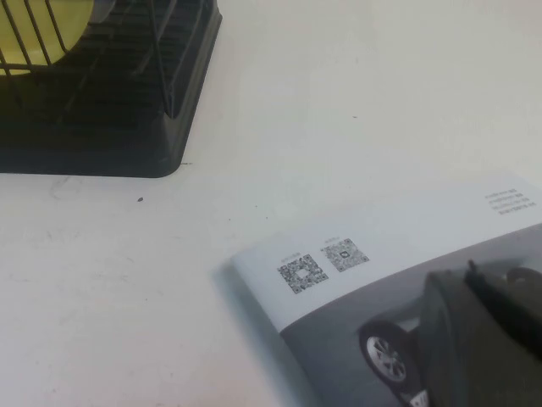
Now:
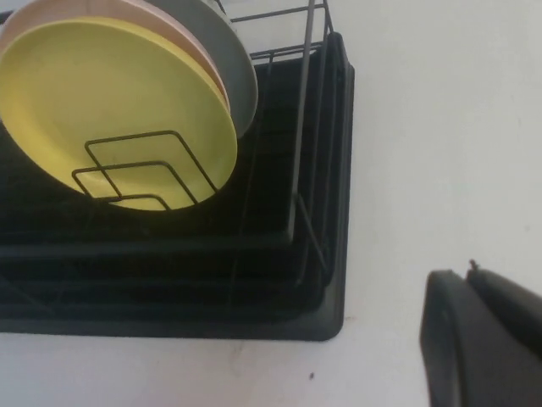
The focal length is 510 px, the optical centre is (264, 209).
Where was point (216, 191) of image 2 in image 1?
[68, 48]
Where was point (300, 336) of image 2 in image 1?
[133, 169]
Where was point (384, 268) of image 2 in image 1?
[227, 134]
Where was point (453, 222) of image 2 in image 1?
[292, 109]
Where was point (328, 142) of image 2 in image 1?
[189, 31]
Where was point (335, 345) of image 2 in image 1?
[168, 181]
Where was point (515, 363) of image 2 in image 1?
on the gripper
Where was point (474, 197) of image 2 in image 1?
[312, 96]
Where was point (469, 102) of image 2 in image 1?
[316, 43]
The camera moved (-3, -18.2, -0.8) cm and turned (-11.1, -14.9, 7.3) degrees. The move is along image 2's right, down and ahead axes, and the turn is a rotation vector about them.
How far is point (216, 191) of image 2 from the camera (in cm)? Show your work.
In image 1: (68, 48)
Lens distortion: small
Corrected for the turn = (68, 48) rotated by (11.1, 14.9, -7.3) degrees = (175, -34)
Disparity in y = -34 - 191 = -225 px
Pixels from centre = -34 - 209 = -243 px
Depth = (focal length * move down - pixels from centre * move ahead) / disparity = (510 * (-18.2) - (-243) * (-0.8)) / (-225) = (-9282 - 194.4) / (-225) = -9476.4 / (-225) = 42.1 cm
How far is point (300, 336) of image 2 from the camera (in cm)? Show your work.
In image 1: (133, 169)
Lens distortion: small
Corrected for the turn = (133, 169) rotated by (11.1, 14.9, -7.3) degrees = (256, 78)
Disparity in y = 78 - 336 = -258 px
Pixels from centre = 78 - 209 = -131 px
Depth = (focal length * move down - pixels from centre * move ahead) / disparity = (510 * (-18.2) - (-131) * (-0.8)) / (-258) = (-9282 - 104.8) / (-258) = -9386.8 / (-258) = 36.4 cm
